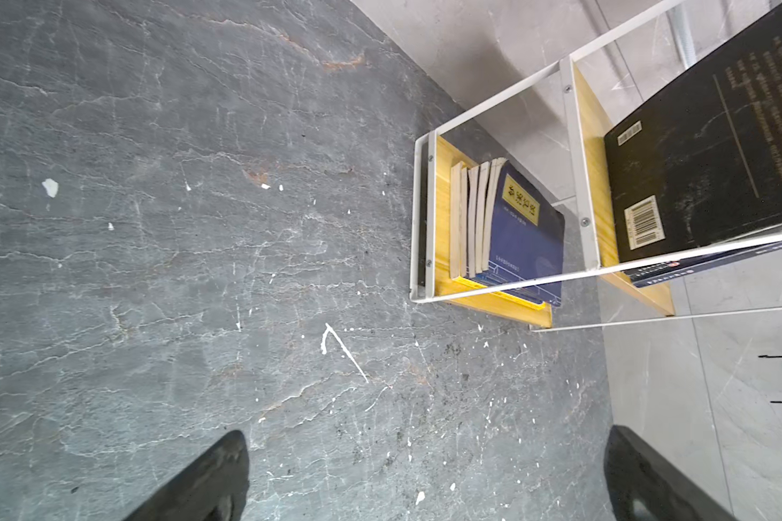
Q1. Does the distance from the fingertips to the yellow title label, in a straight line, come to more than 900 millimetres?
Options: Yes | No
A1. No

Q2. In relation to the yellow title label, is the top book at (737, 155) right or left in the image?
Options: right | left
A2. right

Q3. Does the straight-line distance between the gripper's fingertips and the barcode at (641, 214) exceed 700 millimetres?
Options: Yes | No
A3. No

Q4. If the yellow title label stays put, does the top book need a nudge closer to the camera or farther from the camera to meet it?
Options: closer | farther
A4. farther

